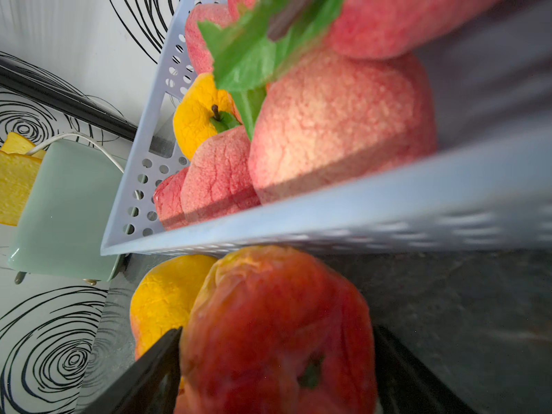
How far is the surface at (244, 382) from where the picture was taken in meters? 0.064 m.
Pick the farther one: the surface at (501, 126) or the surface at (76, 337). The surface at (76, 337).
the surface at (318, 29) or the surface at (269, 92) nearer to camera The surface at (318, 29).
